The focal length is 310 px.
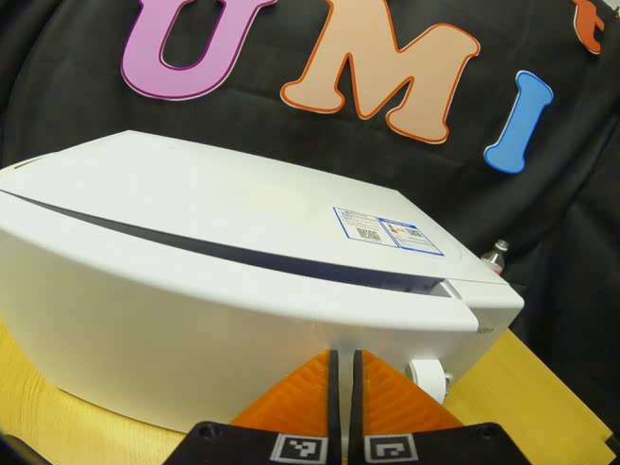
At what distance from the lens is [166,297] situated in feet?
0.376

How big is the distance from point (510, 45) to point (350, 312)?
0.716 meters

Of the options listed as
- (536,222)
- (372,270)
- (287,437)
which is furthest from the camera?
(536,222)

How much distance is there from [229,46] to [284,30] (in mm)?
102

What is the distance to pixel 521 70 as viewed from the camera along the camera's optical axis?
451 mm

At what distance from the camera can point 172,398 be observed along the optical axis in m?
0.157

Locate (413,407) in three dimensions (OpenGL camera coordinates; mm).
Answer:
(35, -72, -86)

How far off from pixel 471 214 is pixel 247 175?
0.553 meters

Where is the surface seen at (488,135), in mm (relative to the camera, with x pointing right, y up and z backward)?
(376, 238, -532)

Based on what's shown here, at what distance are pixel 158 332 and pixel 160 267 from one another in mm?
40

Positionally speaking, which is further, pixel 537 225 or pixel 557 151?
pixel 537 225

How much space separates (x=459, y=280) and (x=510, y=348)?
0.458 meters

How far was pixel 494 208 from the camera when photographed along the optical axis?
1.969ft

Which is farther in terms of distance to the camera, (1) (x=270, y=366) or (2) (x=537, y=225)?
(2) (x=537, y=225)

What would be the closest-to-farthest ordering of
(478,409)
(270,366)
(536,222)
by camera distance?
(270,366), (478,409), (536,222)

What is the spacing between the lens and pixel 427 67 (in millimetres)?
450

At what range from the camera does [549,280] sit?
0.702 m

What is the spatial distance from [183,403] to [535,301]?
99.9 centimetres

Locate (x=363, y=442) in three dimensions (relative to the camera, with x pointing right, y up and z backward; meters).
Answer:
(0.013, -0.068, -0.065)

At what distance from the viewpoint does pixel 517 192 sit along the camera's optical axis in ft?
1.898

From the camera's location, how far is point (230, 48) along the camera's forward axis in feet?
1.414

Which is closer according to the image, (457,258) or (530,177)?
(457,258)

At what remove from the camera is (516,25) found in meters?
0.400
